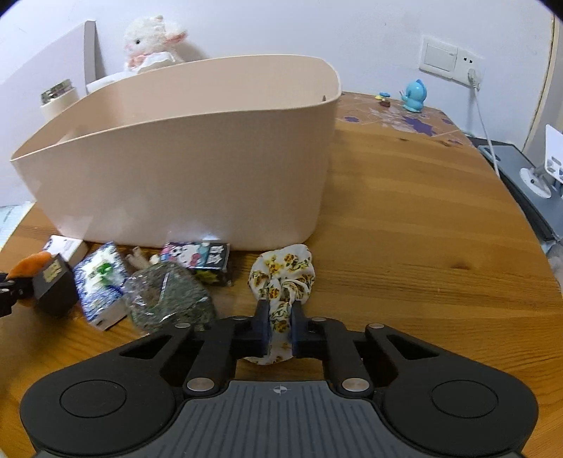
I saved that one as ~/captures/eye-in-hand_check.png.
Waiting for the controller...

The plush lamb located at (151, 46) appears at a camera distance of 35.8 cm.
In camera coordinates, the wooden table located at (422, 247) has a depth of 20.7 cm.
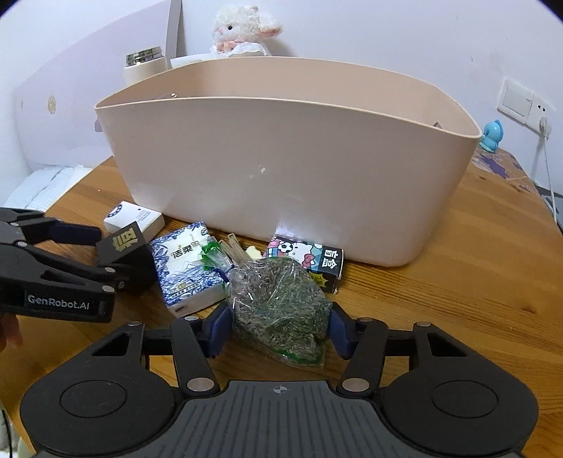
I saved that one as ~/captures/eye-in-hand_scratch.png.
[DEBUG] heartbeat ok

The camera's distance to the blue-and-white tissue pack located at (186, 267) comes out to 16.5 cm.
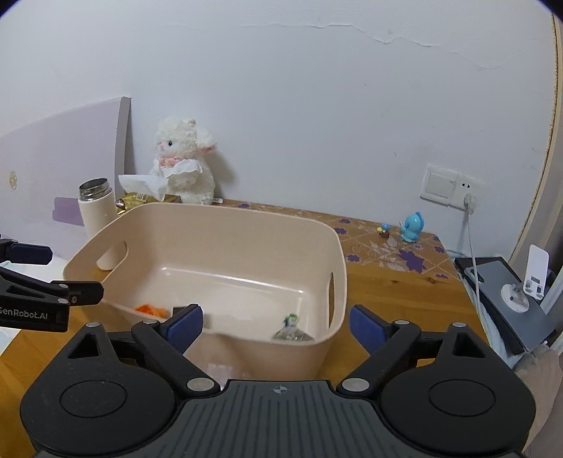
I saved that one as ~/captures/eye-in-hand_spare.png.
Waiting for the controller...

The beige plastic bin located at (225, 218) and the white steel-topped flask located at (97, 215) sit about 21.1 cm from each other.
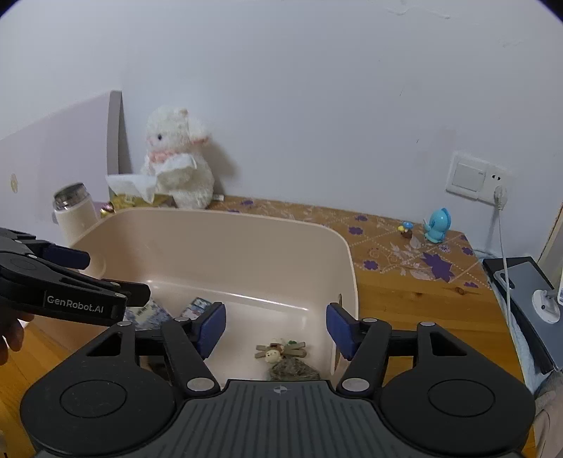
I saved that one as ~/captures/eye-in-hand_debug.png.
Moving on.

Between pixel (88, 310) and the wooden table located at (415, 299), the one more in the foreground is pixel (88, 310).
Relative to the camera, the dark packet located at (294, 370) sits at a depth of 23.9 cm.
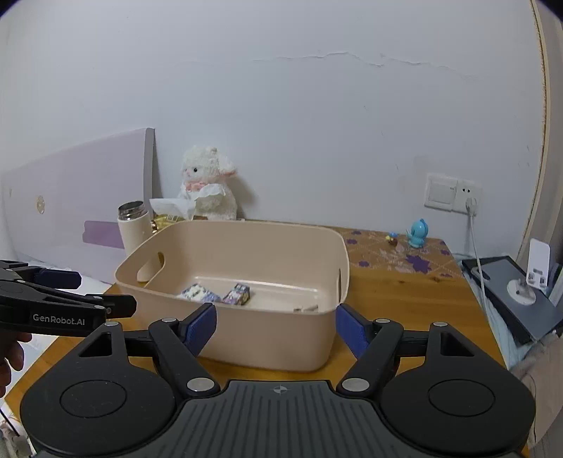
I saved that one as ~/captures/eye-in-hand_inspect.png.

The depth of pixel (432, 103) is 49.1 cm.
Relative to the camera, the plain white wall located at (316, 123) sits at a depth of 59.1 cm.
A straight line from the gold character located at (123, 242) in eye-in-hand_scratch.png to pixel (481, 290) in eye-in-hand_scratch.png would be 29.0 cm long.
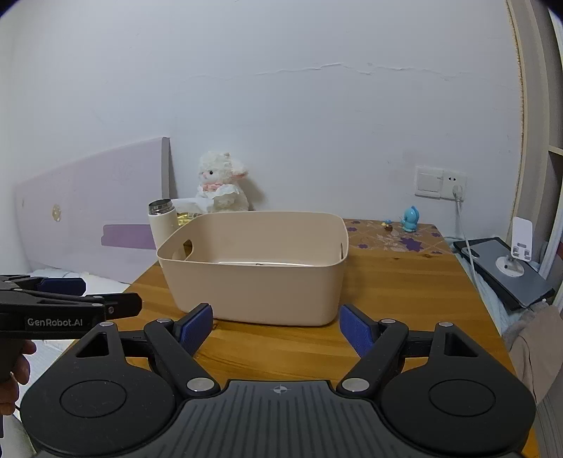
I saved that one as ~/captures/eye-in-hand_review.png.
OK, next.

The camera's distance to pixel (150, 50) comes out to 64.1 cm.
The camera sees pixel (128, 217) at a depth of 84.8 cm.
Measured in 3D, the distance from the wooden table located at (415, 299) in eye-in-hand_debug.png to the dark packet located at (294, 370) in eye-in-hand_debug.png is 21.4 cm.
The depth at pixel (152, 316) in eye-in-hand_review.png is 42.4 cm.
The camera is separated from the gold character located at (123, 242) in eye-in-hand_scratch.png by 16.9 cm.
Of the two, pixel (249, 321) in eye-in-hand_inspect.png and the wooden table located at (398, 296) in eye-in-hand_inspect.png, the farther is the wooden table located at (398, 296) in eye-in-hand_inspect.png.
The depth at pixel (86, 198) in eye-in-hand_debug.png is 29.5 cm.
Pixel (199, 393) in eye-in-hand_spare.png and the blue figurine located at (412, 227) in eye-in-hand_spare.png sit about 57.9 cm from each other.
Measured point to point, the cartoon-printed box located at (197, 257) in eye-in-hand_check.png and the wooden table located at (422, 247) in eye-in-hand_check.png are 18.4 cm apart.
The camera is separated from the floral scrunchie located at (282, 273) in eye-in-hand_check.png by 14.3 cm.
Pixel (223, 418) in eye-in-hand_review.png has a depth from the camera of 4.6 cm.
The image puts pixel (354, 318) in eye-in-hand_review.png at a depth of 11.5 cm.
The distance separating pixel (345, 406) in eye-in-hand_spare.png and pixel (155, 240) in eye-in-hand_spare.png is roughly 39.7 cm.
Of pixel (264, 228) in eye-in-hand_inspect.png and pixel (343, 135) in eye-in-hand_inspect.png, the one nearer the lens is pixel (264, 228) in eye-in-hand_inspect.png.
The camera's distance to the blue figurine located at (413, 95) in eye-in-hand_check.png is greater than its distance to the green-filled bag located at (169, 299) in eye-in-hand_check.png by 26.2 cm.
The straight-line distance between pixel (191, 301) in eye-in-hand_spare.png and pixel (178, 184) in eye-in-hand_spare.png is 27.6 cm.
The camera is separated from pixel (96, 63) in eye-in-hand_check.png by 44.6 cm.
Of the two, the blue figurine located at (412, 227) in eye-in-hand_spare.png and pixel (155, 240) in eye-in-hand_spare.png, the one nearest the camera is pixel (155, 240) in eye-in-hand_spare.png.
